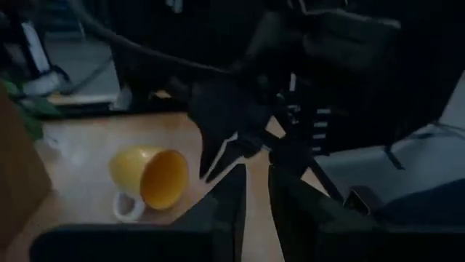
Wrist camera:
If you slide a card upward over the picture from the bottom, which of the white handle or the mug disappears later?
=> the mug
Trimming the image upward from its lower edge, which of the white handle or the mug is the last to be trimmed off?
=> the mug
